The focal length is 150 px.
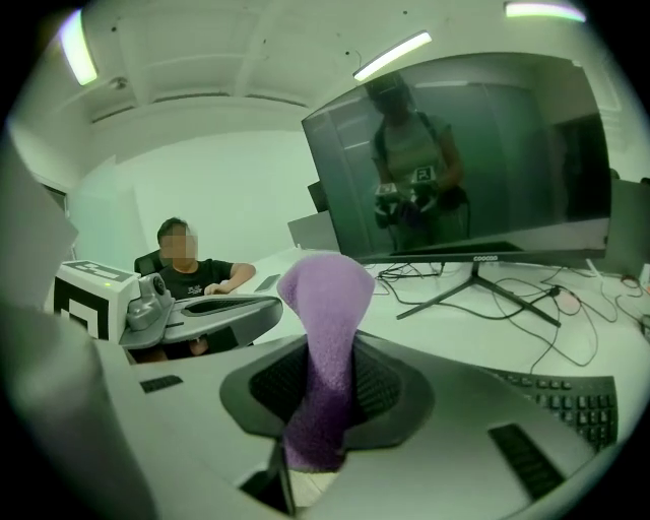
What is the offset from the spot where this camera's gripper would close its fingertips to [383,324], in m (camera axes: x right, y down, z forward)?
(0.120, 0.080, 0.184)

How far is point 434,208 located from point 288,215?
88.20 inches

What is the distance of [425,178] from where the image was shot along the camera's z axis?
212 millimetres

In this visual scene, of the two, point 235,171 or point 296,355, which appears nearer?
point 296,355

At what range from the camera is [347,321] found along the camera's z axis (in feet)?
0.30

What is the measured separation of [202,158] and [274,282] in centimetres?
217.1

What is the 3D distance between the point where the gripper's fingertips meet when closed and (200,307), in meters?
0.12

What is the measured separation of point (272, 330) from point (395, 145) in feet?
1.58

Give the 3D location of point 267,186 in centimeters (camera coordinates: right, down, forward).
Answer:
(-88.5, -107.1, 202.9)

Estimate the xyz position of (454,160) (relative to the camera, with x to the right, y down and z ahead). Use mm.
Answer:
(197, -154, 174)

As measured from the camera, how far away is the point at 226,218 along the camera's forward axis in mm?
1748

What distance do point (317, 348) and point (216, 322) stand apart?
74 mm

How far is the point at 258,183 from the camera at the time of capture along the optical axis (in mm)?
1948

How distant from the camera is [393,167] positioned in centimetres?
23.2

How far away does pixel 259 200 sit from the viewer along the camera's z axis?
1.98m

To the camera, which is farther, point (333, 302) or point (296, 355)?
point (333, 302)

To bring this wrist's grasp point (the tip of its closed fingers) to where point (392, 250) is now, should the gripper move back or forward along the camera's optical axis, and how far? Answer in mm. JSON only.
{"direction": "forward", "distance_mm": 196}

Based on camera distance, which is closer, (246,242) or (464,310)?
(464,310)

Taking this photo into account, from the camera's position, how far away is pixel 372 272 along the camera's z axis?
0.53 m

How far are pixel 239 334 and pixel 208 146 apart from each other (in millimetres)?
2639

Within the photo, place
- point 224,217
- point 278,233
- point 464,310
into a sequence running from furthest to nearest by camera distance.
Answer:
point 278,233 → point 224,217 → point 464,310

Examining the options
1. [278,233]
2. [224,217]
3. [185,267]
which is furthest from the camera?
[278,233]

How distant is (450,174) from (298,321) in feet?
1.46

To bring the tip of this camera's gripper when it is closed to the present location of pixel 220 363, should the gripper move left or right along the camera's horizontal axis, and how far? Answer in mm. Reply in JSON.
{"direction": "left", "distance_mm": 35}

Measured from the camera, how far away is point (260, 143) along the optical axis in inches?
75.07

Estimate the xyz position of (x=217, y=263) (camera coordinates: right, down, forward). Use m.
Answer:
(-0.729, 0.026, 0.885)

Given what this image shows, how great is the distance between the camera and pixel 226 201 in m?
1.73
